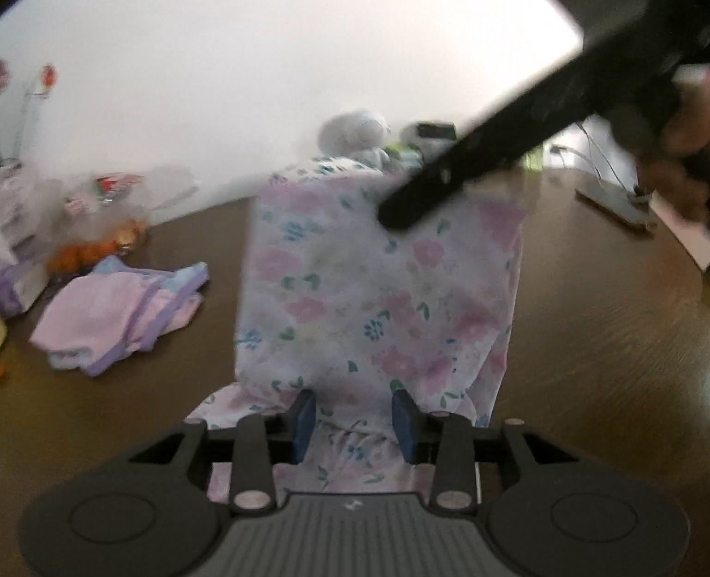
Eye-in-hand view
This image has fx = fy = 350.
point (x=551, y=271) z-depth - 31.2 centimetres
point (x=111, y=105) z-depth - 44.0 centimetres
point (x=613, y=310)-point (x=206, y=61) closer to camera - point (x=613, y=310)
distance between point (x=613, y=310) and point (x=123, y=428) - 41.6 centimetres
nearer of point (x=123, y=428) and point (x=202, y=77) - point (x=123, y=428)
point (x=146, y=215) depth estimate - 52.7 centimetres
